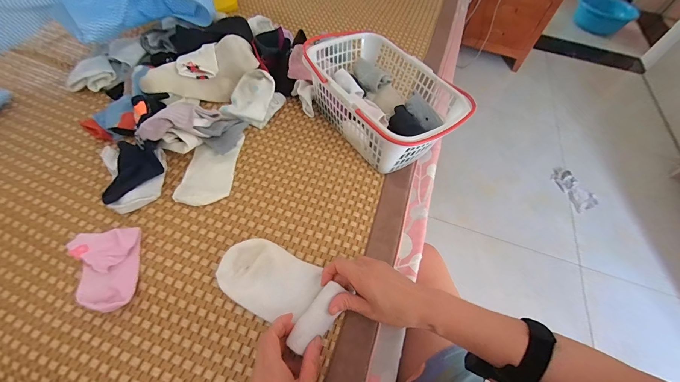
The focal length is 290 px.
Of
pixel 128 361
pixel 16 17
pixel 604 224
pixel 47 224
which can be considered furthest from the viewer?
pixel 604 224

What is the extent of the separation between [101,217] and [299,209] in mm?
284

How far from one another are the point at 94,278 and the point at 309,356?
11.41 inches

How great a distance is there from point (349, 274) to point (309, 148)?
0.866 feet

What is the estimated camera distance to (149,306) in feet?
1.210

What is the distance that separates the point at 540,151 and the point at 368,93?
48.81 inches

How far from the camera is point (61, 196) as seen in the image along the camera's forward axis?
43.2 centimetres

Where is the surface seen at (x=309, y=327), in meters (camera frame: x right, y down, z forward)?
(-0.036, 0.161, 0.337)

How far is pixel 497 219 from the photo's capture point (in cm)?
117.2

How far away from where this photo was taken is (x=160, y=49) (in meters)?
0.613

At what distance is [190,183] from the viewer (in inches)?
17.80

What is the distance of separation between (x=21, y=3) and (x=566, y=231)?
1669 millimetres

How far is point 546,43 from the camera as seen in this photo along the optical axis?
1857 millimetres

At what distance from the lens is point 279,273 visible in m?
0.376

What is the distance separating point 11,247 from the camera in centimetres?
39.8

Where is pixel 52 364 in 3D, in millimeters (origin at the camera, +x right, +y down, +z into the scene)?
(-343, 208, 341)

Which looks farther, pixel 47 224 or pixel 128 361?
pixel 47 224

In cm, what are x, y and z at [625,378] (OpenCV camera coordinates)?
(26.6, 17.5, 26.7)

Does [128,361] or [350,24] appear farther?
[350,24]

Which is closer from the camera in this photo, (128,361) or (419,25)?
(128,361)

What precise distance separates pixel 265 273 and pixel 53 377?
0.270 meters

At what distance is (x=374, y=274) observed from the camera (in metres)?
0.336

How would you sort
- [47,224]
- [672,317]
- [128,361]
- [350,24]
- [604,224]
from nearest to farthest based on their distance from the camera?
1. [128,361]
2. [47,224]
3. [350,24]
4. [672,317]
5. [604,224]
